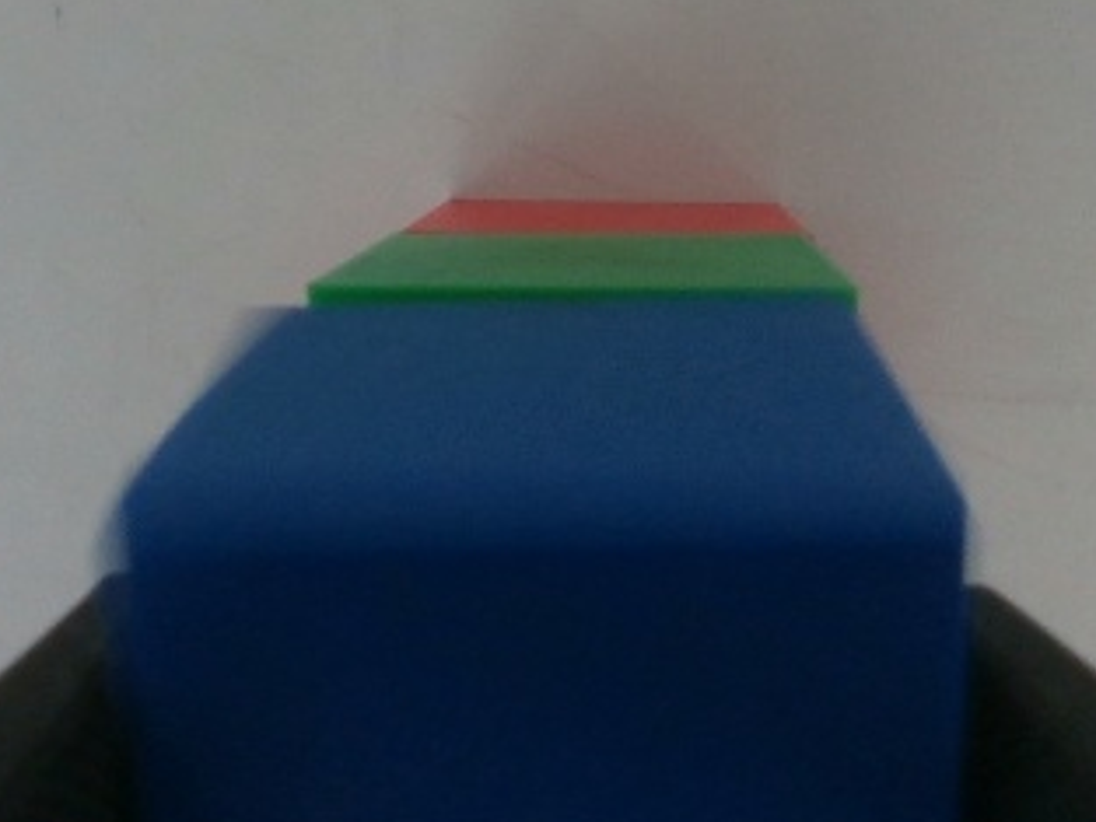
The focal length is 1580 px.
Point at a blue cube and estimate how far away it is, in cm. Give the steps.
Location: (537, 620)
Edge pixels: (120, 601), (961, 601)
Size in pixels = 961 - 120 = 841 px
Actual size ≈ 5.2 cm
Distance from the camera = focal length × actual size / size in pixels = 1580 × 5.2 / 841 = 9.8 cm
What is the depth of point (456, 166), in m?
0.241
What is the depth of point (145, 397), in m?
0.247
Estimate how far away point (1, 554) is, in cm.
25.2
